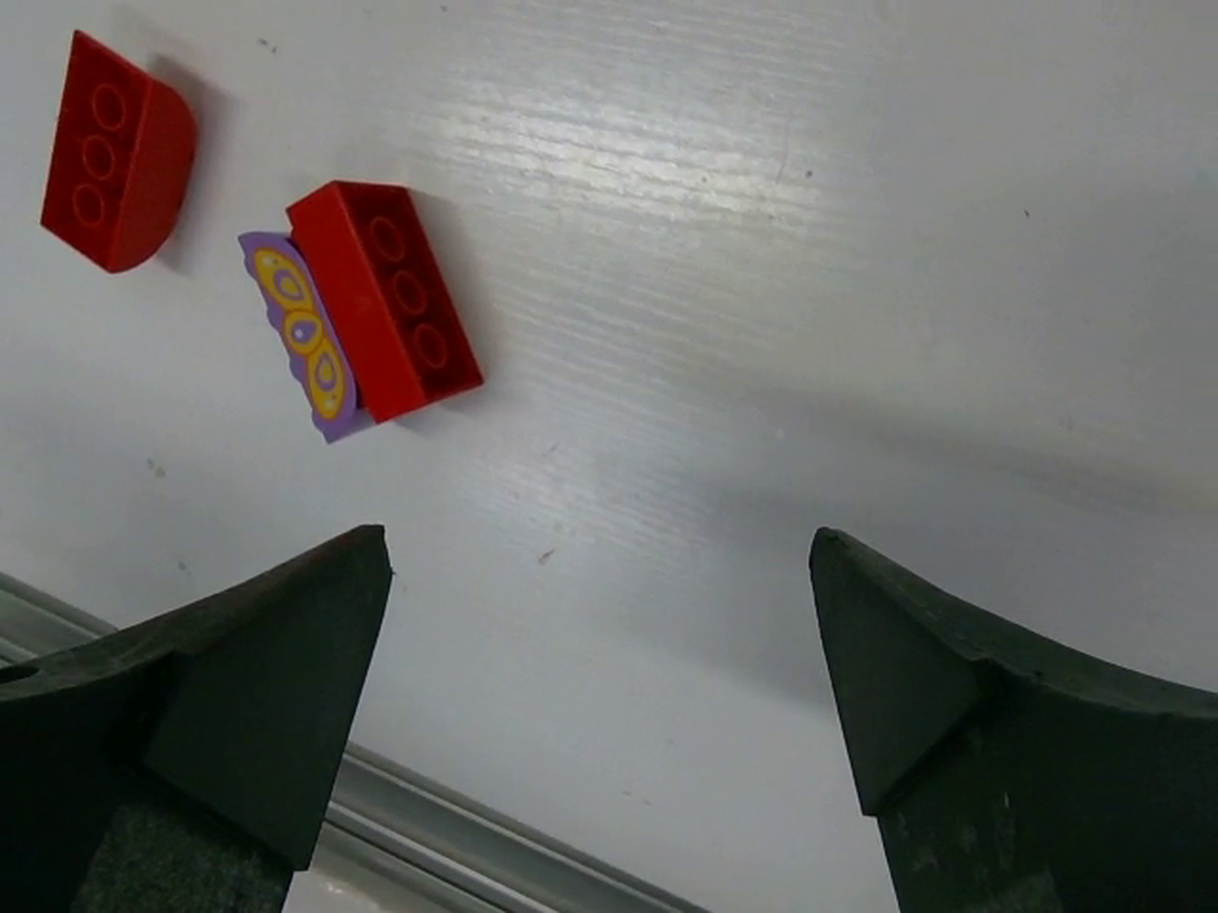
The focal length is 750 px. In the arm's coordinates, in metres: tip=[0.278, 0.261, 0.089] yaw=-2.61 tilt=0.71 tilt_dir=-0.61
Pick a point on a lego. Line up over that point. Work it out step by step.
Lego: at (124, 134)
Going straight down, the gripper lands at: (692, 462)
Error right in the picture ≈ -0.173 m
Error up in the picture ≈ 0.095 m
Picture right, in the arm's axes = (cos(yaw), sin(yaw)) = (cos(-2.61), sin(-2.61)) = (-0.862, -0.507)
Picture up, in the arm's axes = (-sin(yaw), cos(yaw)) = (0.507, -0.862)
Move = error right * picture right + error up * picture up = -0.173 * (-0.862, -0.507) + 0.095 * (0.507, -0.862) = (0.197, 0.006) m
New position = tip + move = (0.278, 0.261) + (0.197, 0.006) = (0.475, 0.267) m
Length of the move = sqrt(0.197^2 + 0.006^2) = 0.197 m
Lined up before moving (within 0.02 m)? 0.197 >= 0.02, so no
